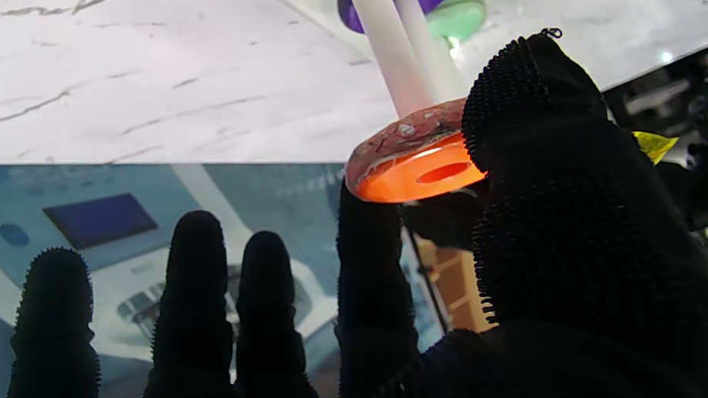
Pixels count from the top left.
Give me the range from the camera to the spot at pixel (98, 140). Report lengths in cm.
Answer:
27.0 cm.
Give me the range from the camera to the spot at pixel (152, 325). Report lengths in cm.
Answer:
48.6 cm.
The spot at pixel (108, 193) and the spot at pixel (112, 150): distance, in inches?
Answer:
11.1 in.
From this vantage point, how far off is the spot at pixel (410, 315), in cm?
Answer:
14.7 cm.
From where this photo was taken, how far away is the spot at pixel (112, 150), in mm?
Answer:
294 mm.
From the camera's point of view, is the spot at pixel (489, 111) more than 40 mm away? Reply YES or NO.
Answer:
YES.
